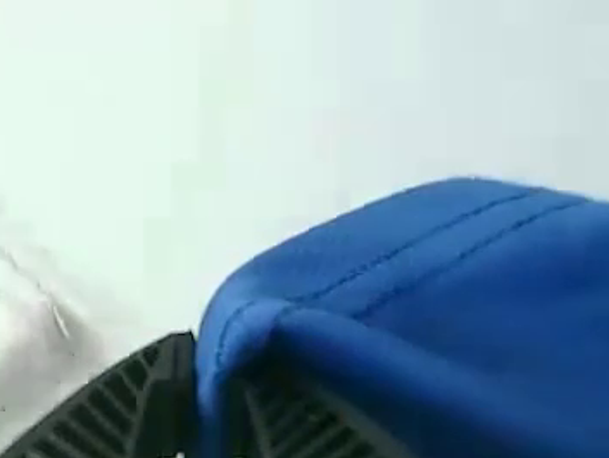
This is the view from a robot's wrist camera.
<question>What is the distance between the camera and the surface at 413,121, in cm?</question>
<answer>Roughly 51.5 cm.</answer>
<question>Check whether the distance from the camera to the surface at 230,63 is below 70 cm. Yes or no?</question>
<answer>Yes.</answer>
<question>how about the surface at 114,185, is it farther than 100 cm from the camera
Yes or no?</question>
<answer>No.</answer>
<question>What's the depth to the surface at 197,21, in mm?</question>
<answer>Depth: 527 mm.</answer>
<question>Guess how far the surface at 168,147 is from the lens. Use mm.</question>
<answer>It's about 551 mm away.</answer>
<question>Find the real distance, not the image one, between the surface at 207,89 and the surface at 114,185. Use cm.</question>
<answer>10.2 cm or so.</answer>
